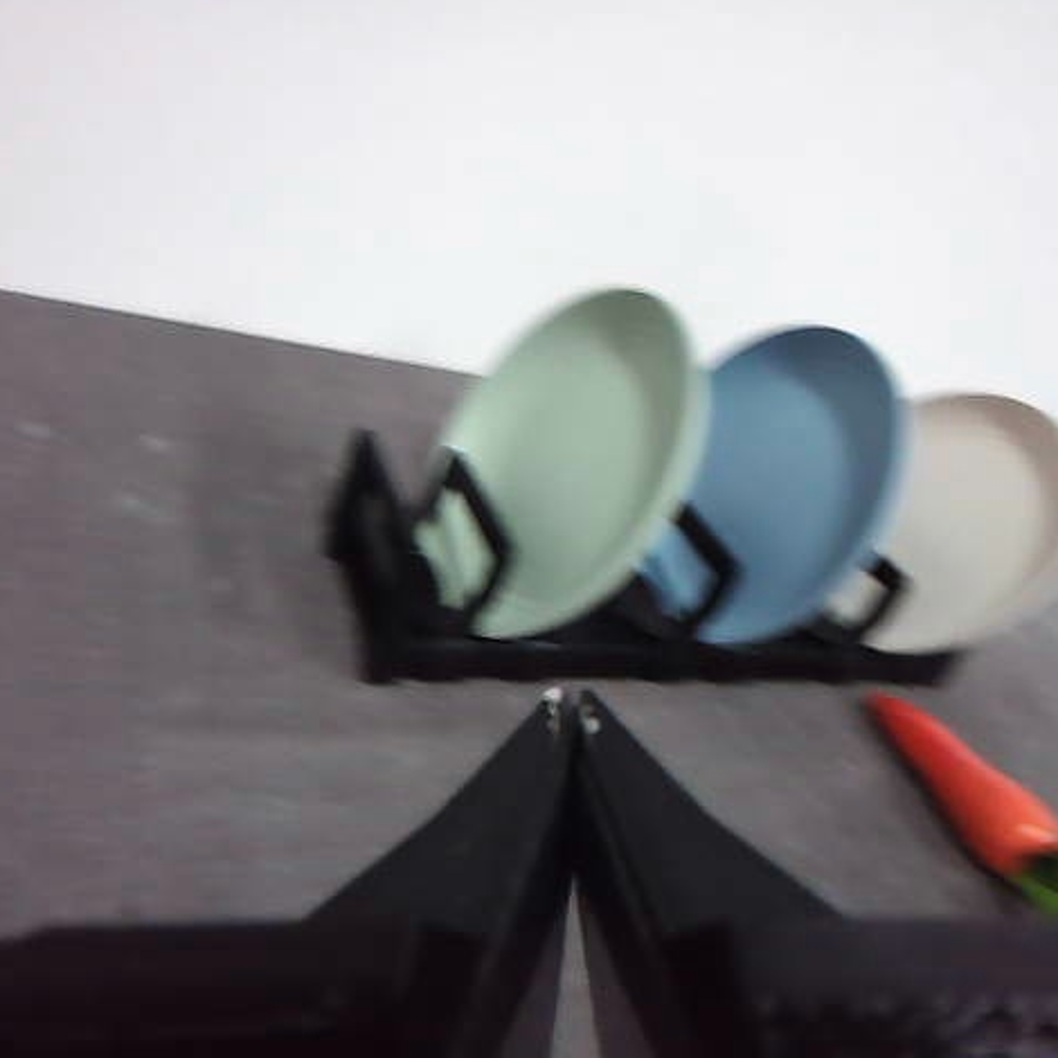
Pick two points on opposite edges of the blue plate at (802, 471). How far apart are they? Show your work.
Actual size ≈ 19.1 cm
Opposite edges: (762, 639), (823, 330)
Size in pixels = √((823 − 762)² + (639 − 330)²) = 315 px
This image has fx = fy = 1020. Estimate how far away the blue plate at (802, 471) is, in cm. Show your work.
Distance from the camera = focal length × actual size ÷ size in pixels = 1020 × 19.1 ÷ 315 = 61.8 cm
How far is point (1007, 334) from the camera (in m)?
1.113
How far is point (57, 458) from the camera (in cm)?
56.6
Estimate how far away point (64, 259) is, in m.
0.722
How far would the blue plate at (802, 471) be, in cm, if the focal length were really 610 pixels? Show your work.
Distance from the camera = focal length × actual size ÷ size in pixels = 610 × 19.1 ÷ 315 = 37.0 cm
